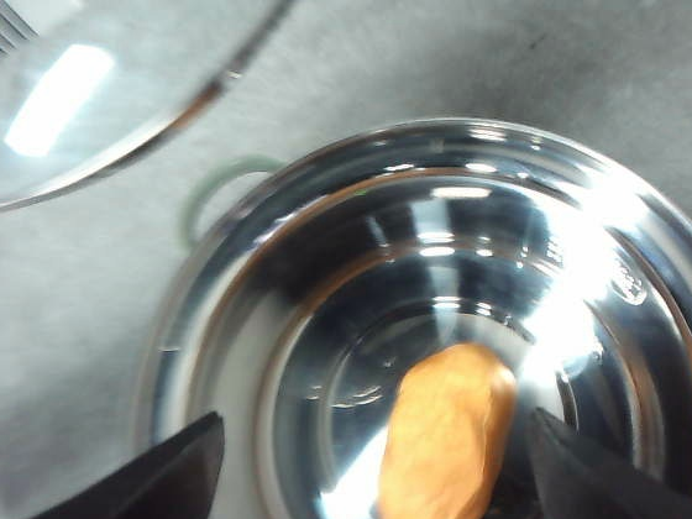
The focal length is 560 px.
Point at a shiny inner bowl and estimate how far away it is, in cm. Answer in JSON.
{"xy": [417, 240], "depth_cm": 29.0}
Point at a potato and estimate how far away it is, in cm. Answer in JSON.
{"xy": [449, 423], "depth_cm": 23.3}
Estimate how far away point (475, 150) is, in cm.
23.2
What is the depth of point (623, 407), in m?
0.258
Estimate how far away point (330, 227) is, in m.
0.272
